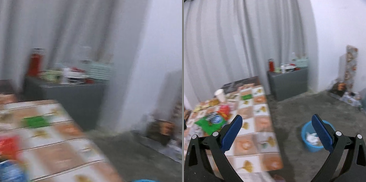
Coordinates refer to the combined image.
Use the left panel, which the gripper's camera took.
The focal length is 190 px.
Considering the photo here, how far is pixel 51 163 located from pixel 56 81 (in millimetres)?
884

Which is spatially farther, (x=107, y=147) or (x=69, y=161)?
(x=107, y=147)

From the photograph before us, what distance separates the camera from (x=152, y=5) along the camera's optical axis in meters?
1.315

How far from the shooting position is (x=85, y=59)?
4.649ft

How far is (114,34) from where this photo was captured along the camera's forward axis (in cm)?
155.4

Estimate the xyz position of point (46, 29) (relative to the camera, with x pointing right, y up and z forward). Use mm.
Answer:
(-298, 446, 1306)

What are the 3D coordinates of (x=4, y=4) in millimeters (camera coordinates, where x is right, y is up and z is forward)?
(-448, 509, 930)

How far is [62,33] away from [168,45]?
925mm

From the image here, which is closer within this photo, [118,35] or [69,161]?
[69,161]

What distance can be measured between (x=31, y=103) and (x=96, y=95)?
830 mm

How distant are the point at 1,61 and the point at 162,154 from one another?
53.77 inches

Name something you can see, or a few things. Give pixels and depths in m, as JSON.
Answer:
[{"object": "worktop", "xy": [69, 154], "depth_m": 0.429}]

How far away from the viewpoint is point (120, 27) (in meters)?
1.511

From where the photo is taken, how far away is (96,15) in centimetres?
154.4

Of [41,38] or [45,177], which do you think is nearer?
[45,177]

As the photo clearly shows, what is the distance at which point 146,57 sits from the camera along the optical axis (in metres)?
1.495

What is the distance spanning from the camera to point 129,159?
1.283 meters

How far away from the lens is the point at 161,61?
1.668 m
